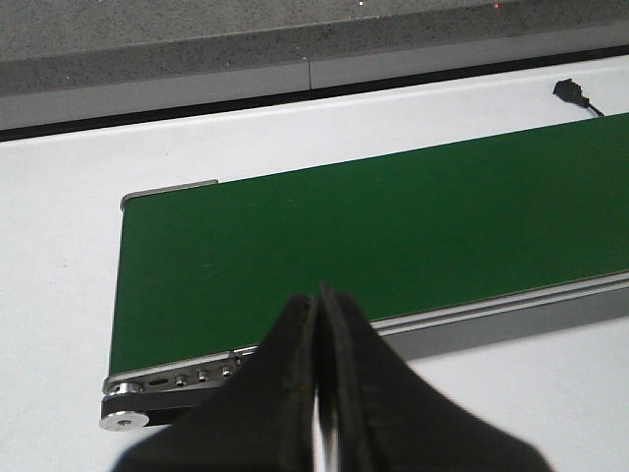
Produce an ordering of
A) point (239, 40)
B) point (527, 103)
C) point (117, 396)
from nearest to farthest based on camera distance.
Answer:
point (117, 396)
point (239, 40)
point (527, 103)

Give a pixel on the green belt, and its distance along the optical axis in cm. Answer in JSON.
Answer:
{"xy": [394, 226], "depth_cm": 36.2}

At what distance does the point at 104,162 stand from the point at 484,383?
427 millimetres

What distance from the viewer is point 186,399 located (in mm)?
294

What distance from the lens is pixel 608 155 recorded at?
1.298 feet

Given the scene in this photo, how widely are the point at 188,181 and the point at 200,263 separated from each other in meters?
0.171

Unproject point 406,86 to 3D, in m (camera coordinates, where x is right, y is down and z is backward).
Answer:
(0.111, -0.156, -0.590)

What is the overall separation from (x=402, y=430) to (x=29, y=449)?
371 millimetres

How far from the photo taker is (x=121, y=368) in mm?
299

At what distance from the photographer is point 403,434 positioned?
6.0 cm

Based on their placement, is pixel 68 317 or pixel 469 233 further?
pixel 68 317

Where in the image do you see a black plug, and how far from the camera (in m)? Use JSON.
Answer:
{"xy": [571, 91], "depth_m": 0.544}

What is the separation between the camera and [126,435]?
34.0cm

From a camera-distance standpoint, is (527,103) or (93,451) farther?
(527,103)

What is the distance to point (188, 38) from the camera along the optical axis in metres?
0.498

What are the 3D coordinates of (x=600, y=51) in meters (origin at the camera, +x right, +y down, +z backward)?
(0.351, -0.201, -0.600)

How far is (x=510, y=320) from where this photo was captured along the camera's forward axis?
38.2 cm

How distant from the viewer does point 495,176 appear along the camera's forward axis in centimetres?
38.9

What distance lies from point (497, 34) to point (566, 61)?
11.4 centimetres
